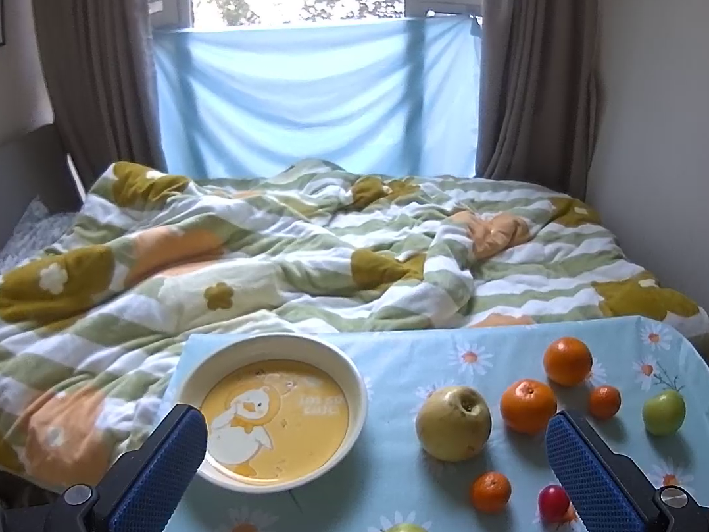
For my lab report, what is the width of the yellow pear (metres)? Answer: ~0.069 m
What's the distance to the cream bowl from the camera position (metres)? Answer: ~0.430 m
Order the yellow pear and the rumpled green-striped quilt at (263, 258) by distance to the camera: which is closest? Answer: the yellow pear
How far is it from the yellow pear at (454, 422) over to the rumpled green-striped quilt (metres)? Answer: ~0.695 m
